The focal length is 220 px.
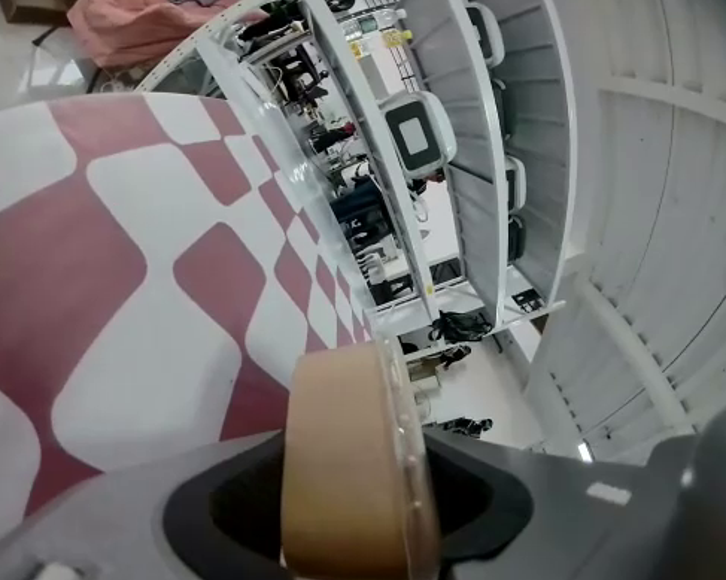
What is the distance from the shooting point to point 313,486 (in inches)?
2.60

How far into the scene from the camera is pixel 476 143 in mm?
993

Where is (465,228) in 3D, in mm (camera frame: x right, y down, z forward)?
(773, -473, 1631)

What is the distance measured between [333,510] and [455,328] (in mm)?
1648

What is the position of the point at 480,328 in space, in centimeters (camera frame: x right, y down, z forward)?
(87.1, 26.8, 154.5)

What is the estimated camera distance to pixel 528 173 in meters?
1.285

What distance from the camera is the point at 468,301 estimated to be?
2.012 meters

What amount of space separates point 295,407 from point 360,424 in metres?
0.031

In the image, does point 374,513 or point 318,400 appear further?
point 318,400

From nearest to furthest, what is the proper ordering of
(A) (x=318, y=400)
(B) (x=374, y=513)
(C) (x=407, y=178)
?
(B) (x=374, y=513) → (A) (x=318, y=400) → (C) (x=407, y=178)

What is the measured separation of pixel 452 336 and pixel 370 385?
1636 mm

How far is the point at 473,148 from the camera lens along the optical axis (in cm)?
104.8

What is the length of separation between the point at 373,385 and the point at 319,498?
0.052m

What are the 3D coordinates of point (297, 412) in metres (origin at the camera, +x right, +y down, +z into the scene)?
(-0.030, 0.055, 0.089)

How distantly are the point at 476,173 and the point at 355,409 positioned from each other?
55.26 inches

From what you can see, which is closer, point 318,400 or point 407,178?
point 318,400

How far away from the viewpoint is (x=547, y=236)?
1.333 m

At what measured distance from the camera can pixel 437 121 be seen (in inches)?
31.29

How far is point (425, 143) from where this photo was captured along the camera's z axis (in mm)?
839

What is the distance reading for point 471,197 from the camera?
1323 mm

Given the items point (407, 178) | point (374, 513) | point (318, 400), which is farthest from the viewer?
point (407, 178)

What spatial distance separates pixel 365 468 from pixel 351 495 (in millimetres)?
12
